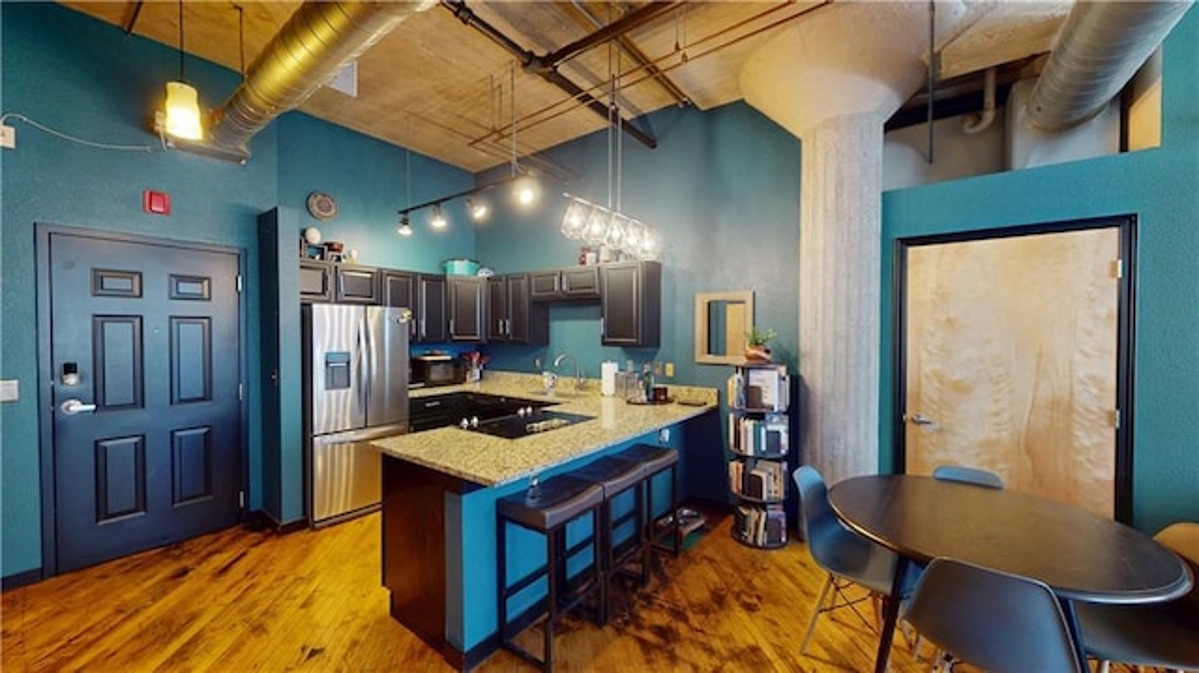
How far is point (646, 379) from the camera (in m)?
3.62
